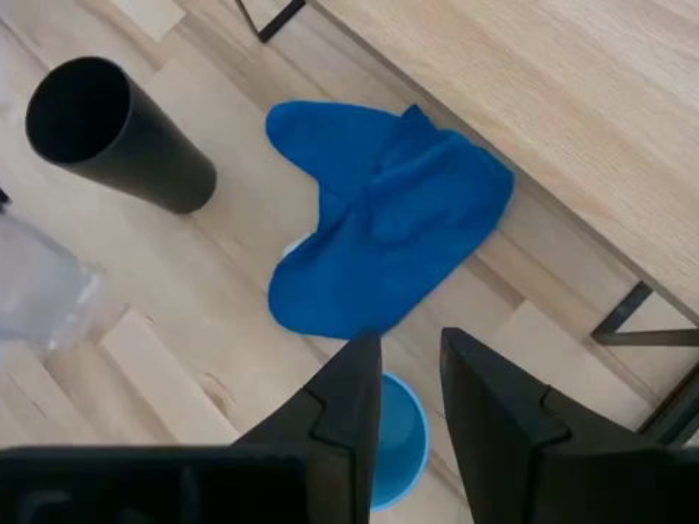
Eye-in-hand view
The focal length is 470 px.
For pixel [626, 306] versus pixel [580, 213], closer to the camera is pixel [580, 213].
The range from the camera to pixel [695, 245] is 0.204m.
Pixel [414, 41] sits 0.253m from the camera.
